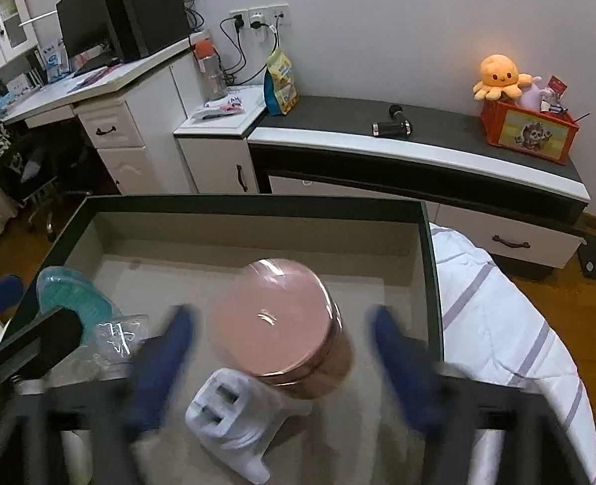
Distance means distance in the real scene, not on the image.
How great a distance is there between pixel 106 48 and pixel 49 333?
1.653 m

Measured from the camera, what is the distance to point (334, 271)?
0.219 metres

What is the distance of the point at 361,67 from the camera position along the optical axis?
991mm

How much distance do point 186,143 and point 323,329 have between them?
1.100 metres

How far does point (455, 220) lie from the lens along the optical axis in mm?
904

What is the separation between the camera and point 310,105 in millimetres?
1080

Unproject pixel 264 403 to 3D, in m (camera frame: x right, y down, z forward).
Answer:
(-0.014, 0.070, 0.121)

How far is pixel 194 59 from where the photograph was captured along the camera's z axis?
1.003m

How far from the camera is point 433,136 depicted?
869 millimetres

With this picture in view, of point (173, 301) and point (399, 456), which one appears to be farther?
point (173, 301)

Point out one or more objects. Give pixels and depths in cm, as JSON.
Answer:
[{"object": "rose-gold lid", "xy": [277, 325], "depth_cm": 9.9}, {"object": "striped white quilt", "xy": [501, 330], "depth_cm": 17.1}, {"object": "low cabinet", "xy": [426, 139], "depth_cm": 85.7}]

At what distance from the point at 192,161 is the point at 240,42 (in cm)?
52.5

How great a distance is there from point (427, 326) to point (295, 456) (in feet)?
0.331

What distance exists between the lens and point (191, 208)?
221 millimetres

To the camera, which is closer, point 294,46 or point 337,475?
point 337,475

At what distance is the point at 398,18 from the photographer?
2.623 ft

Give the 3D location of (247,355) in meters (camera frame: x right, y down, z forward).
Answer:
(-0.016, 0.037, 0.096)

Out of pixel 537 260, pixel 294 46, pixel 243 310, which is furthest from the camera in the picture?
pixel 294 46
